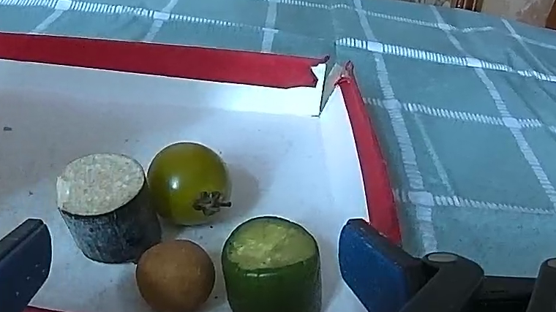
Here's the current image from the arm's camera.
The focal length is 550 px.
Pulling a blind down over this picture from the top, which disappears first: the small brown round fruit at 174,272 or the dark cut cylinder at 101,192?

the dark cut cylinder

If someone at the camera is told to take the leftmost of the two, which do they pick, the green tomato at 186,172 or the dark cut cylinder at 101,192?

the dark cut cylinder

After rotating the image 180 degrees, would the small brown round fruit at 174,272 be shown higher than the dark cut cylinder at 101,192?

yes

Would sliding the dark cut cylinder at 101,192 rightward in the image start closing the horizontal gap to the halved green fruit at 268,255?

yes

